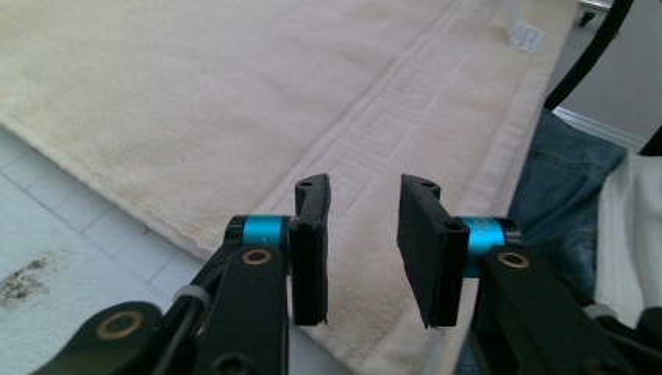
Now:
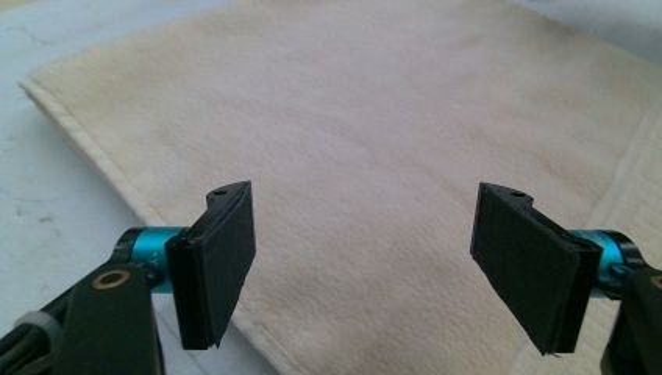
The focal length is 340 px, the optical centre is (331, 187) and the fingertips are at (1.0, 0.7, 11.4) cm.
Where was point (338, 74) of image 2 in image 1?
[187, 15]
